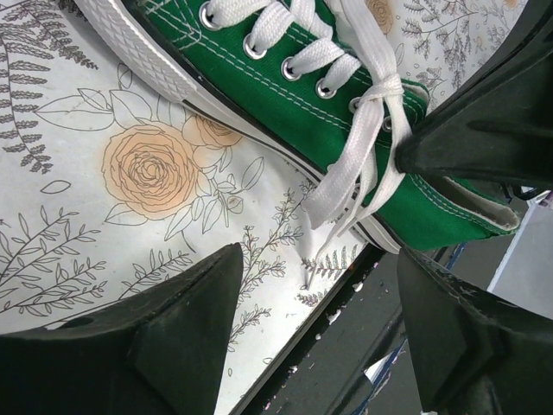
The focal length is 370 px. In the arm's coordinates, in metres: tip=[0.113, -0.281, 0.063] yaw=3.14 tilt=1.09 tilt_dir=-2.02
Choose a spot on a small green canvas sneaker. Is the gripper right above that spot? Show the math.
Small green canvas sneaker: pixel (299, 84)
Spot straight below the gripper: (252, 252)
Gap right in the image ~ -0.004 m
Gap up in the image ~ 0.072 m
Image right, in the arm's axes = (cos(yaw), sin(yaw)) = (cos(3.14), sin(3.14)) = (-1.000, 0.002)
Image up, in the arm's axes = (-sin(yaw), cos(yaw)) = (-0.002, -1.000)
Move = gap right * image right + gap up * image up = -0.004 * (-1.000, 0.002) + 0.072 * (-0.002, -1.000) = (0.004, -0.072) m
New position = tip + move = (0.113, -0.281) + (0.004, -0.072) = (0.117, -0.353) m
Length of the move = sqrt(0.004**2 + (-0.072)**2) = 0.072 m
Lined up (within 0.02 m)? 0.072 >= 0.02, so no
